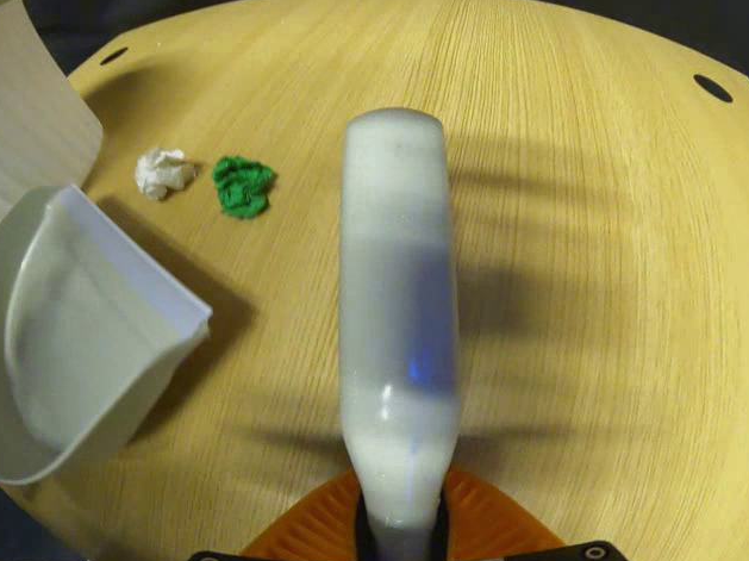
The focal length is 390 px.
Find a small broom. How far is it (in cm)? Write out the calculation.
Location: (395, 291)
Edge pixels: (341, 415), (458, 412)
Span in pixels = √((458 − 341)² + (415 − 412)²) = 117 px
True span ≈ 3.1 cm
Distance from the camera = focal length × true span / span in pixels = 390 × 3.1 / 117 = 10.3 cm
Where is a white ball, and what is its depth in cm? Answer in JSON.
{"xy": [164, 174], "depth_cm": 20.0}
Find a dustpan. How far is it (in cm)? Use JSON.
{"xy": [62, 338], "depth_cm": 19.7}
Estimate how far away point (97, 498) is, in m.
0.168
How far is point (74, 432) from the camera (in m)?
0.178
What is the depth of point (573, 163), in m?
0.195
